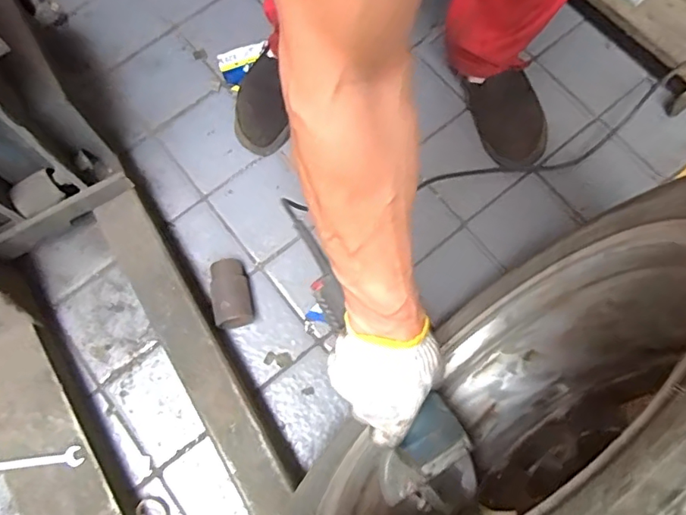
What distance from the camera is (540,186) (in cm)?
92.0

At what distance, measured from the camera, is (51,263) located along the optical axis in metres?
0.82

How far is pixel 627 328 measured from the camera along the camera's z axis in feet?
1.99

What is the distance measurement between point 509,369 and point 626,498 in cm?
46.8

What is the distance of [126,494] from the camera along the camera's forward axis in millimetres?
753

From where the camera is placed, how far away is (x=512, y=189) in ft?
3.01

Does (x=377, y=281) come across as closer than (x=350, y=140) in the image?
No

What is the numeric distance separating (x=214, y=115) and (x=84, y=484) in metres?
0.61

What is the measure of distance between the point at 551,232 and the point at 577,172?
0.12 metres

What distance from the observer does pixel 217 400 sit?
71.8 cm

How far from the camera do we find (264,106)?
34.81 inches

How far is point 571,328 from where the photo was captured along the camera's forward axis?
65.4cm

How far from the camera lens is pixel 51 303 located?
0.81 m

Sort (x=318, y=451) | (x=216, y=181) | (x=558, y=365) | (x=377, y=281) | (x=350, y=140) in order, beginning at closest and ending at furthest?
(x=350, y=140)
(x=377, y=281)
(x=558, y=365)
(x=318, y=451)
(x=216, y=181)

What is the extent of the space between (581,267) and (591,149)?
1.261 feet

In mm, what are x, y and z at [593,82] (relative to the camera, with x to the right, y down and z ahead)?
(443, -312, 985)

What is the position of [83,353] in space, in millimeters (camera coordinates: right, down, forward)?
(-407, 150, 804)

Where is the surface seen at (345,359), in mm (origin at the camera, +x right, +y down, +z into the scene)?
(1, 97, 509)

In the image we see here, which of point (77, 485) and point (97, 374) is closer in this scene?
point (77, 485)

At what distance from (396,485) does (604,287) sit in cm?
31.5

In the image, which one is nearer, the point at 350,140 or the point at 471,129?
the point at 350,140

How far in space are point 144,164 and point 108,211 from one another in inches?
5.87

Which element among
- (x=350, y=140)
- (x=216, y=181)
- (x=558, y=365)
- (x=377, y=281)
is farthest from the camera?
(x=216, y=181)
